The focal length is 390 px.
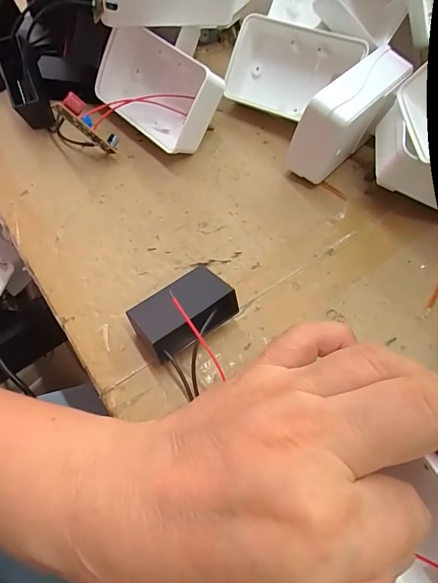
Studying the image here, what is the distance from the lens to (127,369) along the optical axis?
19.8cm

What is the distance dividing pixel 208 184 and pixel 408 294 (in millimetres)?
143

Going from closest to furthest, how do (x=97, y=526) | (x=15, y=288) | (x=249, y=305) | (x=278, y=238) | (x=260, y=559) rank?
(x=260, y=559), (x=97, y=526), (x=249, y=305), (x=278, y=238), (x=15, y=288)

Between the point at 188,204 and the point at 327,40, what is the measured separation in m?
0.144

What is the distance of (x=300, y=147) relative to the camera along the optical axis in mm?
246

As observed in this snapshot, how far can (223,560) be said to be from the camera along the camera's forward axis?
10.2 centimetres

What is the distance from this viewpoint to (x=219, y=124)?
0.294 meters

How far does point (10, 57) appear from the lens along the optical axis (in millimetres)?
275

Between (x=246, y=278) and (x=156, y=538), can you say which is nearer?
(x=156, y=538)

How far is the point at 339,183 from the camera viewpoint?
0.265 meters

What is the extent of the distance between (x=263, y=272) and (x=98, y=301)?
9.5cm

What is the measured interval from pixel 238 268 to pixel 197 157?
95 mm

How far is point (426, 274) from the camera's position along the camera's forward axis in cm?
23.0

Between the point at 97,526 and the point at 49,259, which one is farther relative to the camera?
the point at 49,259

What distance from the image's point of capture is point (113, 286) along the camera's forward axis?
0.728 feet

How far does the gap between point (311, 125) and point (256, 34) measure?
0.342ft

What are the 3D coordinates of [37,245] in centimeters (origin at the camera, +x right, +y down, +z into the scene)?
(-10.9, -2.8, 23.6)

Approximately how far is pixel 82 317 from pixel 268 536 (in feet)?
0.491

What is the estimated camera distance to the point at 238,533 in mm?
102

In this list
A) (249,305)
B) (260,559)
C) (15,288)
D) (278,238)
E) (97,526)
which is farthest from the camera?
(15,288)

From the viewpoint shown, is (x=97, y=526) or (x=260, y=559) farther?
(x=97, y=526)

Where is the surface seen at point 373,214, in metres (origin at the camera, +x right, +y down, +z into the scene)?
(0.100, -0.050, 0.254)

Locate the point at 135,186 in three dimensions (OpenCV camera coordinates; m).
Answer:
(-0.055, -0.070, 0.262)
